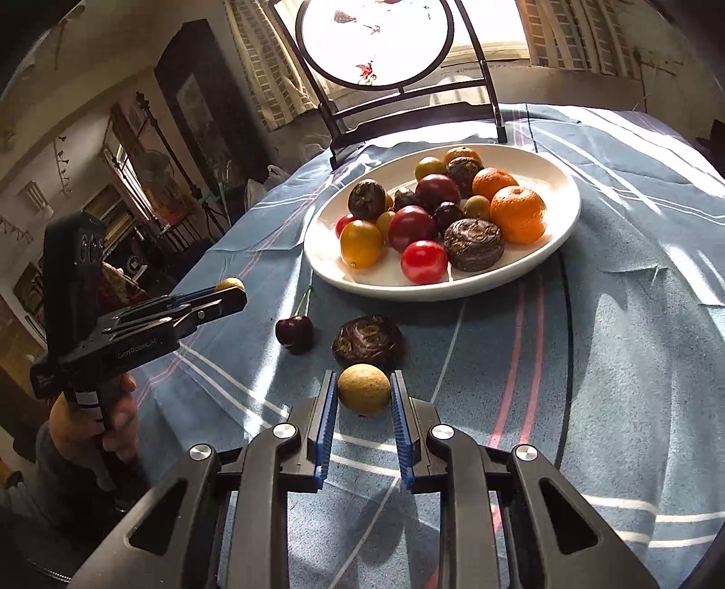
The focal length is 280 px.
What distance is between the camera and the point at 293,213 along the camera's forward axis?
41.5cm

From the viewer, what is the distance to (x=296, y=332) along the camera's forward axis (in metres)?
0.193

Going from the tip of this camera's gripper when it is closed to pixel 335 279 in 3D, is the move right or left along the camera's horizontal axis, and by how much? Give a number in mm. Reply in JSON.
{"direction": "left", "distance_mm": 21}

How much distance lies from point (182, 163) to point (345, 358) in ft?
7.554

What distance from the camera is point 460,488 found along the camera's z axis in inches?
2.13

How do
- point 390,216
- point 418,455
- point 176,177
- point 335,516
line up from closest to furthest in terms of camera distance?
point 418,455, point 335,516, point 390,216, point 176,177

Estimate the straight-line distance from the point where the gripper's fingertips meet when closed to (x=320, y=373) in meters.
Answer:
0.065

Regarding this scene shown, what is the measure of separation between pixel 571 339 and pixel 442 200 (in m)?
0.150

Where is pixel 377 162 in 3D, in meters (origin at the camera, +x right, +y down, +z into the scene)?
(0.022, -0.255, 0.441)

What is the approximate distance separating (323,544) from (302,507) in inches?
1.05

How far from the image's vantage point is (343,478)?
0.128 meters

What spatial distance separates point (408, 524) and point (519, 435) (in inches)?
2.62

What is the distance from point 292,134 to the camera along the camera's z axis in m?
1.255

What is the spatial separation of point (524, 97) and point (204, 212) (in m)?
2.330

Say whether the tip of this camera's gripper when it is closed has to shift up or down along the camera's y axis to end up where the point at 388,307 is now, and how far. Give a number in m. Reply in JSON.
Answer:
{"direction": "up", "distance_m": 0.037}

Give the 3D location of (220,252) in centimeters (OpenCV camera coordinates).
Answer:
(-25.0, -9.8, 43.2)

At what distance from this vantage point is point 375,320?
0.551 feet

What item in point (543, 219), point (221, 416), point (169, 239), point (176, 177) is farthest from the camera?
point (169, 239)

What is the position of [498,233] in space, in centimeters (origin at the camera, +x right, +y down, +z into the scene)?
(9.1, -5.2, 17.0)

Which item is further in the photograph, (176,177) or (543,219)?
(176,177)

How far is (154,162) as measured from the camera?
1.550m

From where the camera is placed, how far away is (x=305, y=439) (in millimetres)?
78

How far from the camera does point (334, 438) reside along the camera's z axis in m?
0.147

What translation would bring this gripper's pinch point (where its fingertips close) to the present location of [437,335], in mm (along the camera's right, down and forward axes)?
(44, -19, 40)

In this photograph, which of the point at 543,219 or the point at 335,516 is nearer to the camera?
the point at 335,516

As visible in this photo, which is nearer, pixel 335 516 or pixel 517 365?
pixel 335 516

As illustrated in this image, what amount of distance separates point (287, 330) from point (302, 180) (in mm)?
437
